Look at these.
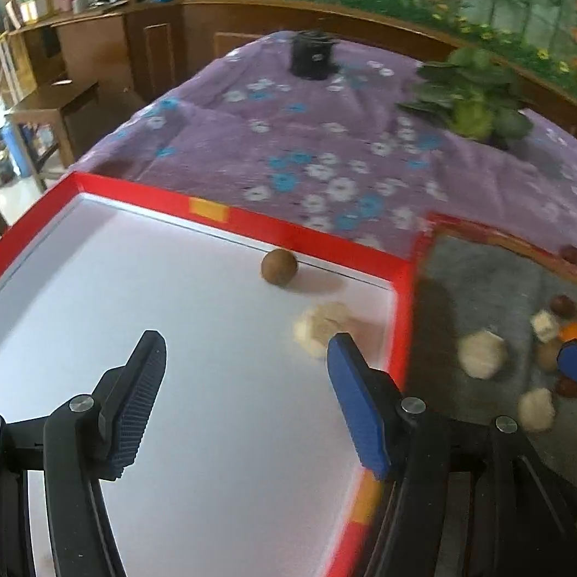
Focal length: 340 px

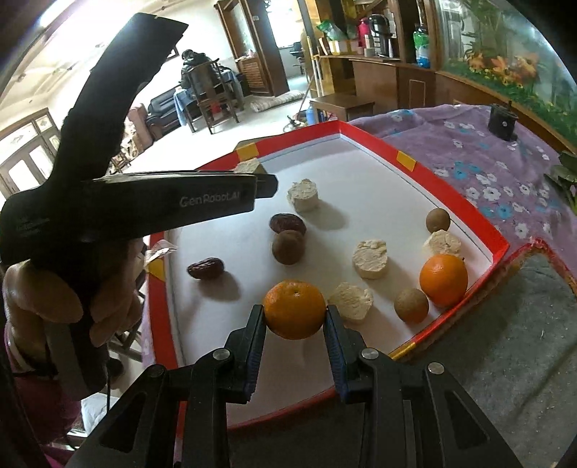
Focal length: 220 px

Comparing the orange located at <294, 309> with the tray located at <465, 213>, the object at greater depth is the tray.
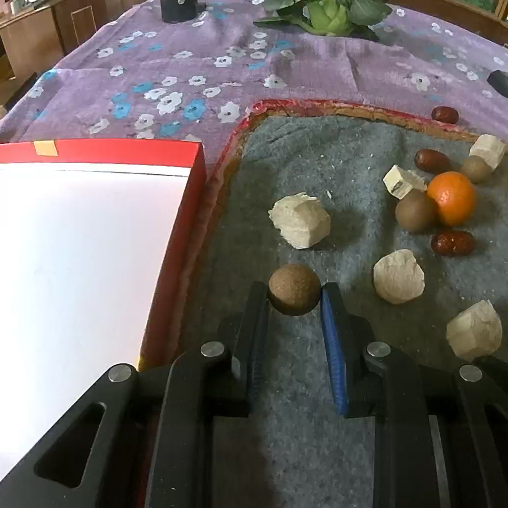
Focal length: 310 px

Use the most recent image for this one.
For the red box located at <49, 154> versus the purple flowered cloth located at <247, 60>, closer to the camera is the red box.
